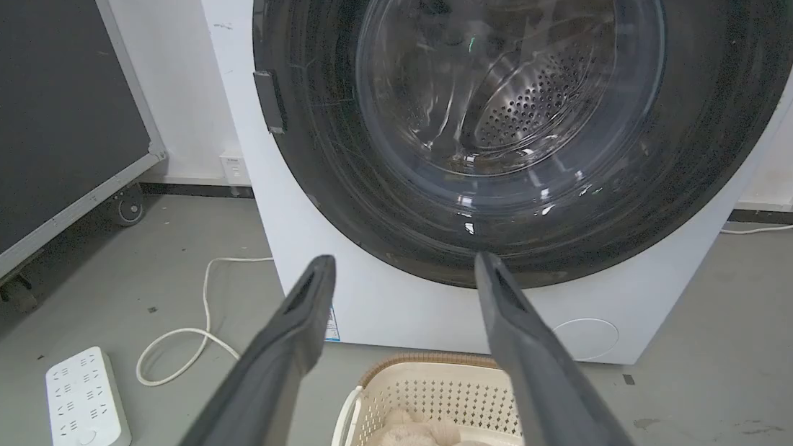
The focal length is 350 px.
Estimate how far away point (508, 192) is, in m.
0.45
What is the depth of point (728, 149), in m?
0.33
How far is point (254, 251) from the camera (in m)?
0.92
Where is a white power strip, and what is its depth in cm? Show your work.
Position in the image: (89, 428)
Opposite edges: (50, 425), (120, 405)
Size in pixels = sqrt((120 - 50)**2 + (425 - 405)**2) = 73 px
Actual size ~ 11.0 cm
Distance from the camera = focal length * actual size / size in pixels = 350 * 11.0 / 73 = 52.7 cm
